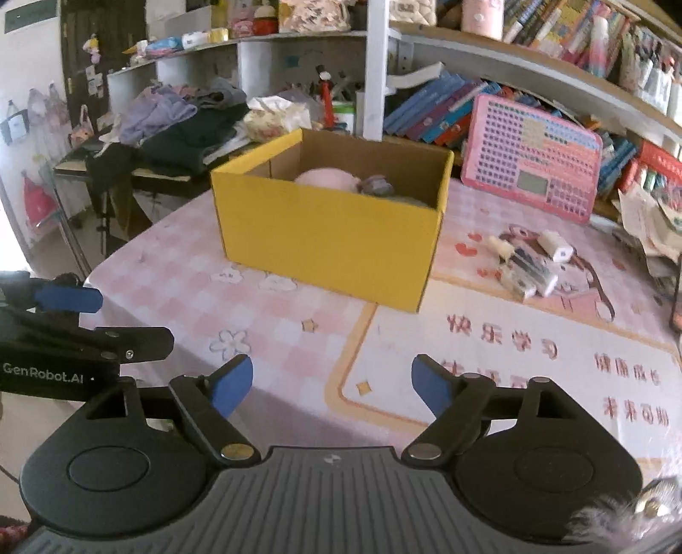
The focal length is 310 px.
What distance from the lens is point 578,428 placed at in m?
0.05

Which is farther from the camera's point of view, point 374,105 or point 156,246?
point 374,105

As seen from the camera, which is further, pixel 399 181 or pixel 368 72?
pixel 368 72

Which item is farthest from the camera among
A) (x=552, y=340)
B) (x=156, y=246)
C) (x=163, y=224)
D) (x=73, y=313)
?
(x=163, y=224)

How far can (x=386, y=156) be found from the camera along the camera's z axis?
1.428 feet

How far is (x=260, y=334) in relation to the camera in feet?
0.98

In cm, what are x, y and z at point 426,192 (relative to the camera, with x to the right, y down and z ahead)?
(14.4, -13.5, 44.1)

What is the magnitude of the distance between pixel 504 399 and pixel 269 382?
21.5 cm

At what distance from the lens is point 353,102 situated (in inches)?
29.13

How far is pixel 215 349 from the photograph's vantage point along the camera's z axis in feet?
0.93

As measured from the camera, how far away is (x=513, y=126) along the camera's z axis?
53.6cm

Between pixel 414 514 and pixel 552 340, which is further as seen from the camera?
pixel 552 340

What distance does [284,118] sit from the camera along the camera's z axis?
567 millimetres

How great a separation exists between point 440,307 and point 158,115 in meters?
0.75

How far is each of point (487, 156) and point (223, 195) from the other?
543mm

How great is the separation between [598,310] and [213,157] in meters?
0.74

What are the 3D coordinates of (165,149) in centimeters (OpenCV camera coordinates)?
(-35.6, -29.3, 58.4)

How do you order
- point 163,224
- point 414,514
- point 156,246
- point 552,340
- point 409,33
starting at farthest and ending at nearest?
1. point 409,33
2. point 163,224
3. point 156,246
4. point 552,340
5. point 414,514

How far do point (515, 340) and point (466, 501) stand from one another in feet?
1.02

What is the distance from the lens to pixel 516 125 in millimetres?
532

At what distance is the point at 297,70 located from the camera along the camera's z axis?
896 millimetres

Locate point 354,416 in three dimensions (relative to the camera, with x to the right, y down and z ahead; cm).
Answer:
(2.0, 10.5, 23.9)

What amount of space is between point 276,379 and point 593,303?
17.09 inches
